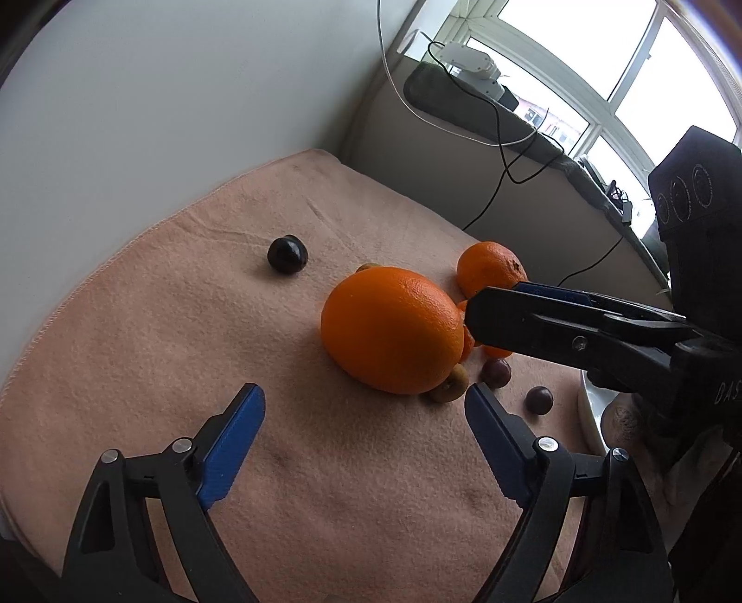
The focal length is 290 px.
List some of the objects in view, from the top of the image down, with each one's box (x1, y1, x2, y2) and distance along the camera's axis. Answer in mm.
- black round fruit: [267, 235, 308, 274], 177 mm
- orange fruit: [320, 267, 464, 394], 124 mm
- brown round fruit: [480, 358, 512, 390], 191 mm
- brown round fruit: [427, 364, 469, 403], 160 mm
- white bowl: [578, 370, 618, 456], 243 mm
- black round fruit: [525, 386, 554, 415], 191 mm

